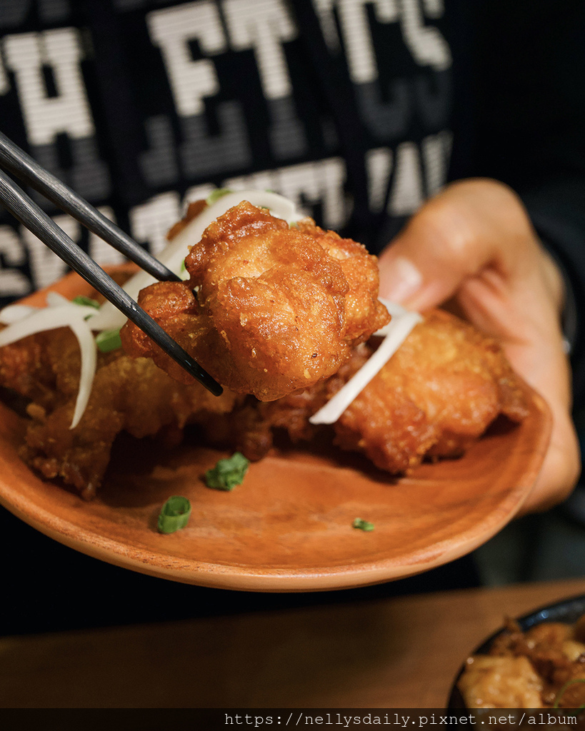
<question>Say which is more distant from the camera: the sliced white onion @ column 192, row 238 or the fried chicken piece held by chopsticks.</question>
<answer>The sliced white onion</answer>
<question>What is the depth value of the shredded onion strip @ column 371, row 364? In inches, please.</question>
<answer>9.3 inches</answer>
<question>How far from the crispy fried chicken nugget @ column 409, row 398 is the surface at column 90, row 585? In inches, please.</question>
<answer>5.7 inches</answer>
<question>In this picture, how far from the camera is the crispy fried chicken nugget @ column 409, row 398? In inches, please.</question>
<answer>9.5 inches</answer>
